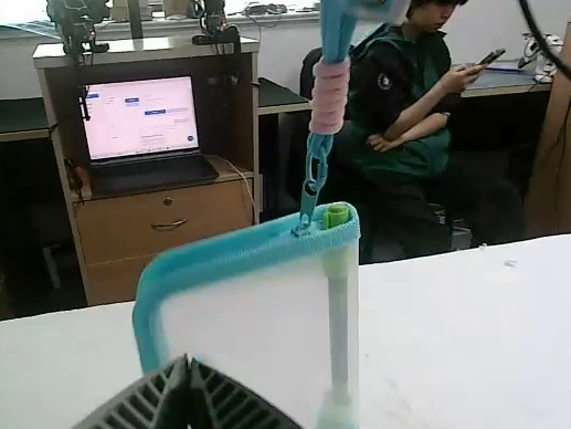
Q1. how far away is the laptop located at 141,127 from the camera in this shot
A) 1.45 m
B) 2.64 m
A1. A) 1.45 m

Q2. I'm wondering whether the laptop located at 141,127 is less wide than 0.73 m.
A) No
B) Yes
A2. B) Yes

